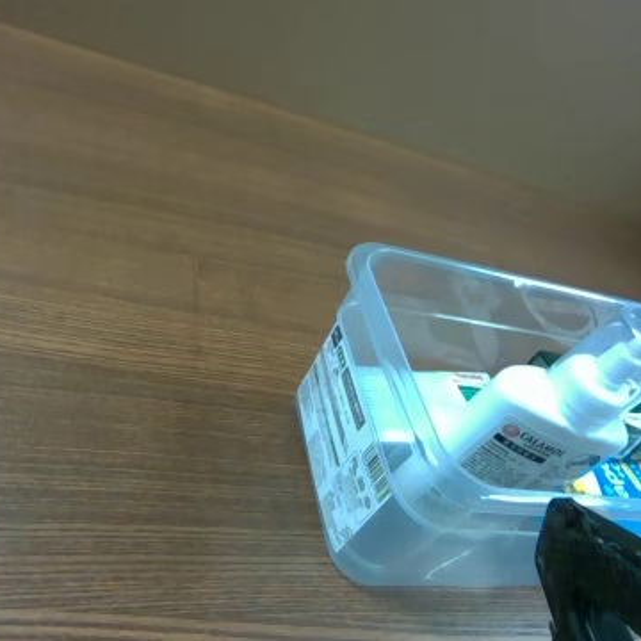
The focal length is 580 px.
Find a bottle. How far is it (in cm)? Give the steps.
Location: (540, 428)
Edges: (552, 365), (602, 458)
Apparent size = √((602 - 552)² + (458 - 365)²) = 106 px
Physical size ≈ 4.2 cm
Depth = focal length × physical size / apparent size = 580 × 4.2 / 106 = 23.0 cm
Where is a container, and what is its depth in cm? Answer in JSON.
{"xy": [437, 314], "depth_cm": 30.3}
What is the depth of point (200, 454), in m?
0.276
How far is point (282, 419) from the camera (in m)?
0.311
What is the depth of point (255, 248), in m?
0.413
